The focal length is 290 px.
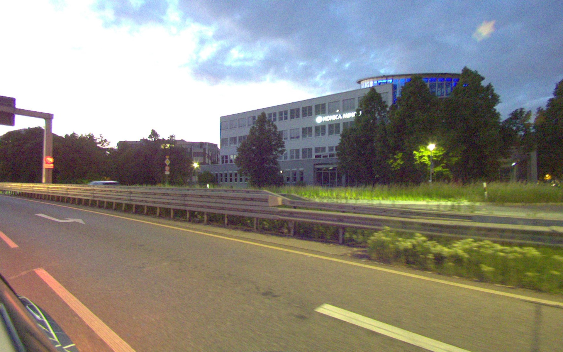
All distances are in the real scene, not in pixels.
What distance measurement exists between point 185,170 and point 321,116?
25.2m

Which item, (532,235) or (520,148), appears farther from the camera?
(520,148)

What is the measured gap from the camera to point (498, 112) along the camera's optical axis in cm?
2816

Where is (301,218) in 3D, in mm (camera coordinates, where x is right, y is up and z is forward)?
(590, -1028, 7067)

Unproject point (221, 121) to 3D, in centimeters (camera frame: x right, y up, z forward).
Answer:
(-1224, 1143, 6472)

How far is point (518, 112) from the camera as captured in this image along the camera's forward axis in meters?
27.8

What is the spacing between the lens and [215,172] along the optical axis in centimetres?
5769

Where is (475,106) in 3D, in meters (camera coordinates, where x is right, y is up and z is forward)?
(18.98, 6.34, 28.05)

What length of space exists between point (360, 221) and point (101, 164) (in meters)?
57.9

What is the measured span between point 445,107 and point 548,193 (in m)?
16.9

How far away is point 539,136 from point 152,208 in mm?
42183

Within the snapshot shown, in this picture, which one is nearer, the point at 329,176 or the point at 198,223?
the point at 198,223

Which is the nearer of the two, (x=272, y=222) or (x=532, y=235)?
(x=532, y=235)

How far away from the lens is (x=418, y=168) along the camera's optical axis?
25.6 meters

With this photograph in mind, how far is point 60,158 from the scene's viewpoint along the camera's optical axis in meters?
47.8

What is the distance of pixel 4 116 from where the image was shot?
22621mm

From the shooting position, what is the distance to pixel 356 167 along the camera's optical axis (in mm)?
33500

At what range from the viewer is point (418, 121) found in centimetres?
2653

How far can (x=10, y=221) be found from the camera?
10.9 m

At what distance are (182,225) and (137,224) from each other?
1677 millimetres

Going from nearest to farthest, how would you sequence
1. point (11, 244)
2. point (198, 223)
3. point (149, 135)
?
point (11, 244)
point (198, 223)
point (149, 135)

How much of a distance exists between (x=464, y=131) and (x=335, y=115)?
23.6 meters

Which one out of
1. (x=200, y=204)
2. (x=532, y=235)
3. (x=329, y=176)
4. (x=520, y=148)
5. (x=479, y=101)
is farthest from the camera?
(x=329, y=176)
